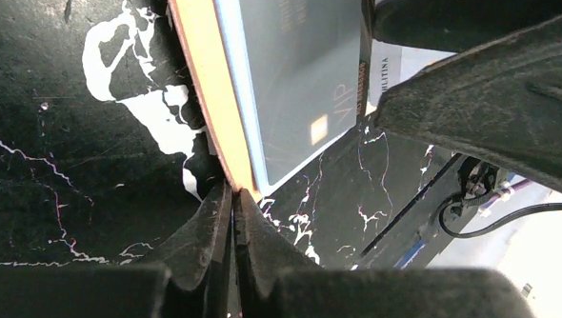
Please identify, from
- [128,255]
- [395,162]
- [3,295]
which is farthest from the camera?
[395,162]

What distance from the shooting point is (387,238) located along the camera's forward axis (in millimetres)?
298

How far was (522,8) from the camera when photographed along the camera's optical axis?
13.5 cm

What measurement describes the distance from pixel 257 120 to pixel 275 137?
1.3 cm

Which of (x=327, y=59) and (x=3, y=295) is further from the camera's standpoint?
(x=327, y=59)

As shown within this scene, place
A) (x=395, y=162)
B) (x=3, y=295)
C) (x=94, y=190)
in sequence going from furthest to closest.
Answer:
(x=395, y=162) → (x=94, y=190) → (x=3, y=295)

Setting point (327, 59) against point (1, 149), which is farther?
point (327, 59)

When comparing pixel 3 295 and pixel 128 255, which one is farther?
pixel 128 255

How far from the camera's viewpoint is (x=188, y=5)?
0.092 meters

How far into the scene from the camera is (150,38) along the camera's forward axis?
0.101m

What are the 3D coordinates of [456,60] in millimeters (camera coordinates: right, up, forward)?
(42, 24, 102)

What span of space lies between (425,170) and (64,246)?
0.232 m

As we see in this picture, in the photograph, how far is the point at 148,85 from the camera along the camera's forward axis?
0.352ft

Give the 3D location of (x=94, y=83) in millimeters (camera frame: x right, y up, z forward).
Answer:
(-46, 19, 96)

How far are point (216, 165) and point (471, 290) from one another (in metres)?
0.113

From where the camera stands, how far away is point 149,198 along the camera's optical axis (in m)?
0.126

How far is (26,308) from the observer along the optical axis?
0.098 ft

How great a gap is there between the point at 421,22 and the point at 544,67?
0.184 feet

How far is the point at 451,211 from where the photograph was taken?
1.228ft

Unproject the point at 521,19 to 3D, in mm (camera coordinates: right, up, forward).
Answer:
(77, 45, 138)

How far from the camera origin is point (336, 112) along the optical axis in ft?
0.517

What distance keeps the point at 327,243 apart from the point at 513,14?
0.141 meters
